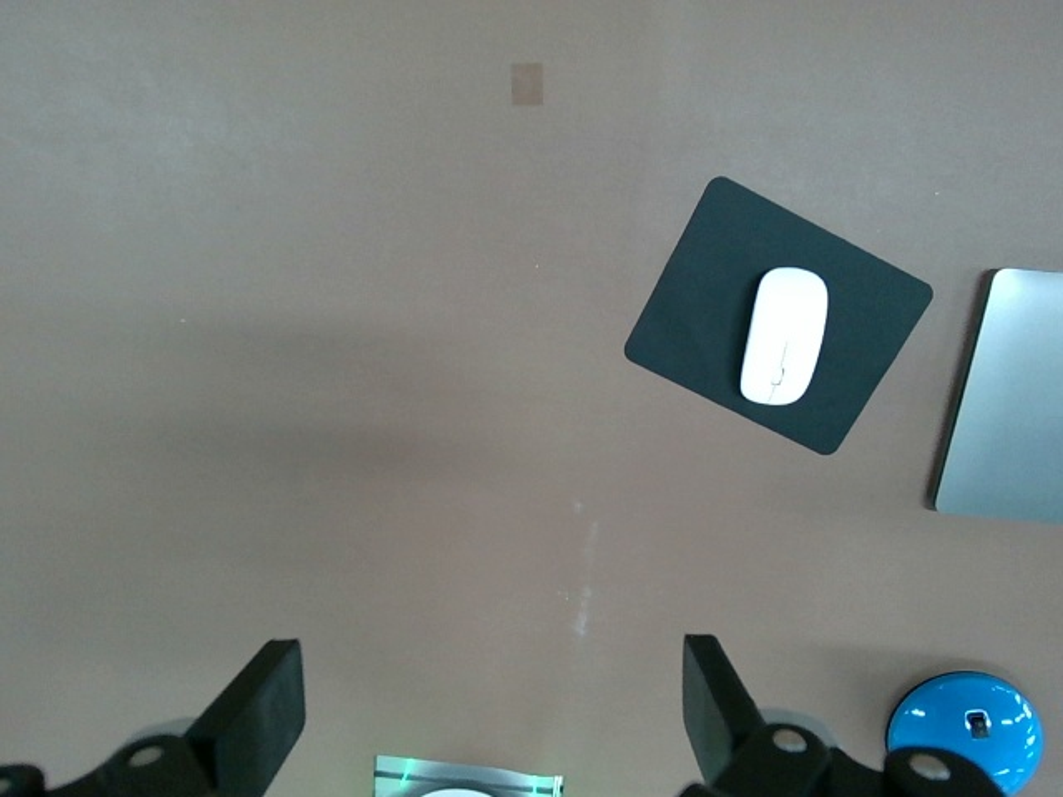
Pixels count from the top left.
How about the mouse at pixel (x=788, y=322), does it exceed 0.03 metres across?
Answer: yes
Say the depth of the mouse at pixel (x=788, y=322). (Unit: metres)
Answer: 0.515 metres
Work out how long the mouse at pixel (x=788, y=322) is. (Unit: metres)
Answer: 0.112 metres
